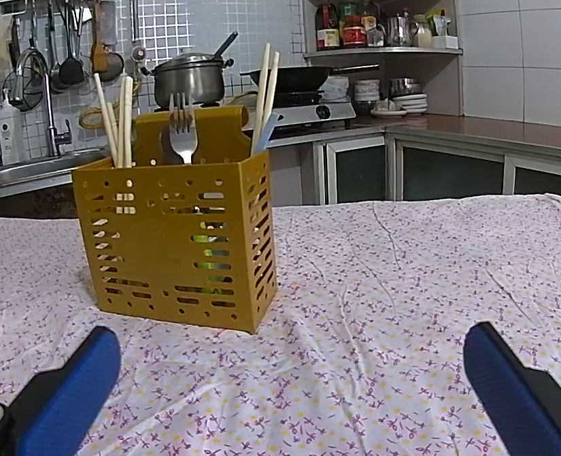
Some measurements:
<question>Determine whether the spot at (353, 191) or the yellow utensil caddy seen at (180, 243) is closer to the camera. Format: JSON</question>
<answer>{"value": "yellow utensil caddy seen at (180, 243)"}</answer>
<question>How far is the spot at (168, 190) from me, looking through this camera (inches)? Format: JSON</question>
<answer>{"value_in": 11.7}</answer>
<question>Along the viewing direction, how far away is the spot at (296, 294) (inches)? Format: JSON</question>
<answer>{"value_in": 14.5}</answer>
<question>Could you estimate how far the spot at (208, 315) is from the camera (inches)? Format: JSON</question>
<answer>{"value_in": 12.9}</answer>
<question>Which is farther away in this picture, the spot at (24, 7) or the spot at (513, 441)? Format: JSON</question>
<answer>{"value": "spot at (24, 7)"}</answer>
